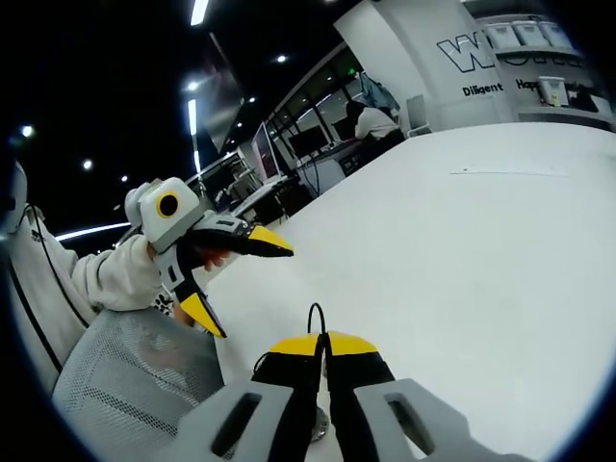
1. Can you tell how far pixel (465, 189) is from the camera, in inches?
About 12 inches
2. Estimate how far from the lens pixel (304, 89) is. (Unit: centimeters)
About 342 centimeters
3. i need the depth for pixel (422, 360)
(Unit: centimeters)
About 13 centimeters
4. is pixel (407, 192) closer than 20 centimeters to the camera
No
